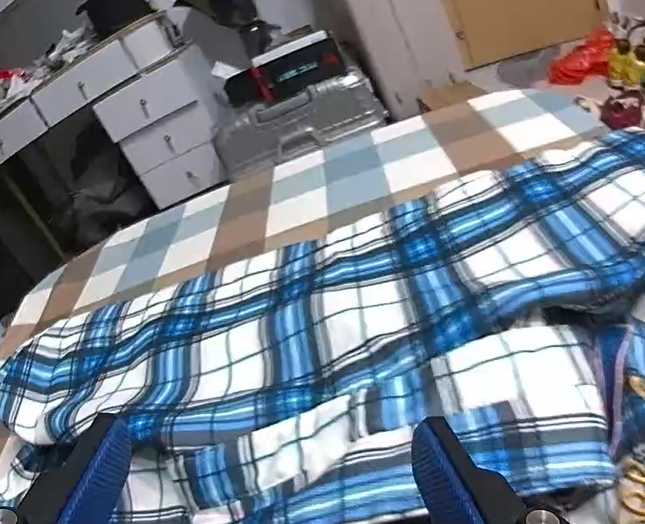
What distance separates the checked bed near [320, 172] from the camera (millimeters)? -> 498 mm.
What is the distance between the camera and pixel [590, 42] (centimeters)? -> 139.7 cm.
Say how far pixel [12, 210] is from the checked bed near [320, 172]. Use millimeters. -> 1683 mm.
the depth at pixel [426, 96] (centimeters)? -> 134.1 cm.
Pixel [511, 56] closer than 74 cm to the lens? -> No.
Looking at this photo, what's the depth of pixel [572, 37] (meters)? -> 1.735 m.
